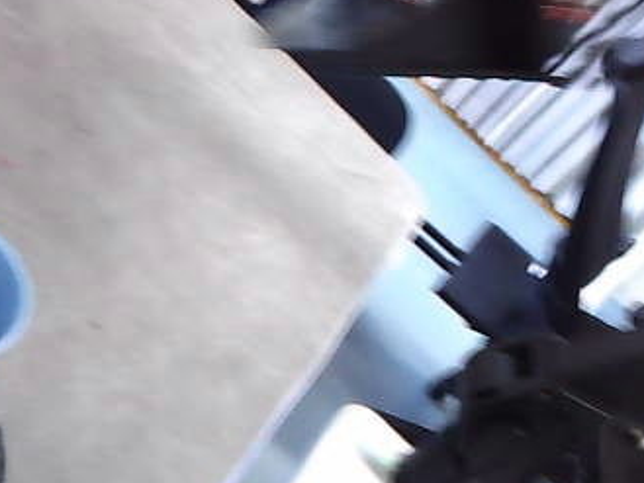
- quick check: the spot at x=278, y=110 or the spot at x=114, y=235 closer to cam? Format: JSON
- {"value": "spot at x=114, y=235"}
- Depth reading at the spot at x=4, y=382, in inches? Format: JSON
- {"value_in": 18.9}
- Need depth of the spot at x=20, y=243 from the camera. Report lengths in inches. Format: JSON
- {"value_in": 21.9}
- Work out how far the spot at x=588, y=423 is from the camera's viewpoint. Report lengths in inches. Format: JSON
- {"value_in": 21.9}
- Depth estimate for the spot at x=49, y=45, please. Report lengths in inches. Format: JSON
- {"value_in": 28.2}
